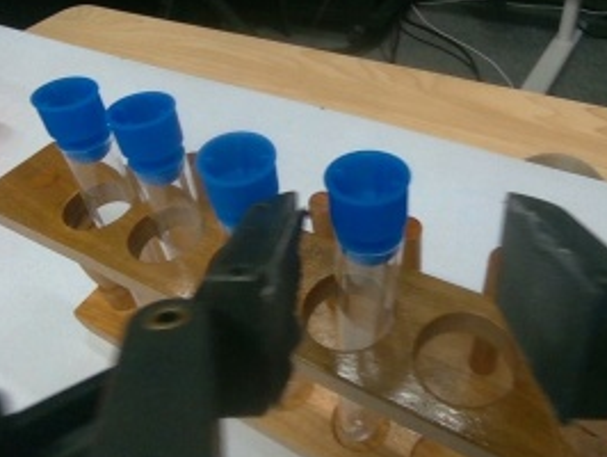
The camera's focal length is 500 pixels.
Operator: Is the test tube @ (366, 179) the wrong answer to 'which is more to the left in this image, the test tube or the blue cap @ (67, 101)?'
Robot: Yes.
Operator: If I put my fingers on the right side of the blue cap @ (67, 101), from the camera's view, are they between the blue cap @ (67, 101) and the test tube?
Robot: Yes.
